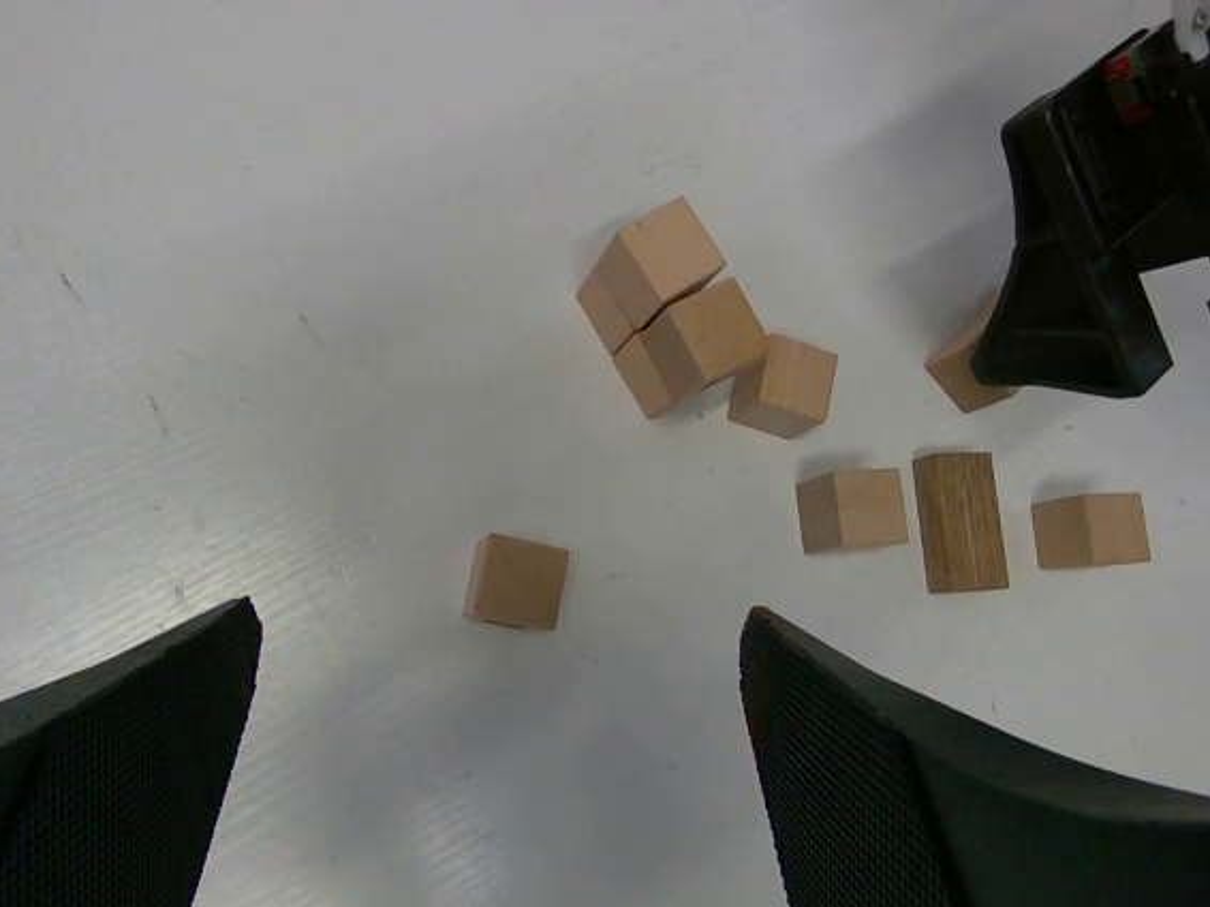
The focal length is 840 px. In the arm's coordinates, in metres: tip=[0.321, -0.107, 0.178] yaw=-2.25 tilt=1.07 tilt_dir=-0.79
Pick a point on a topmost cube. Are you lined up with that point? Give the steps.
Topmost cube: pixel (661, 257)
Spot straight below the gripper: (428, 645)
Error right in the picture ≈ 0.072 m
Error up in the picture ≈ 0.132 m
Picture right, in the arm's axes = (cos(yaw), sin(yaw)) = (cos(-2.25), sin(-2.25)) = (-0.628, -0.778)
Picture up, in the arm's axes = (-sin(yaw), cos(yaw)) = (0.778, -0.628)
Move = error right * picture right + error up * picture up = 0.072 * (-0.628, -0.778) + 0.132 * (0.778, -0.628) = (0.057, -0.139) m
New position = tip + move = (0.321, -0.107) + (0.057, -0.139) = (0.378, -0.246) m
Distance to move = sqrt(0.057^2 + (-0.139)^2) = 0.150 m
Lined up (within 0.02 m)? 0.150 >= 0.02, so no
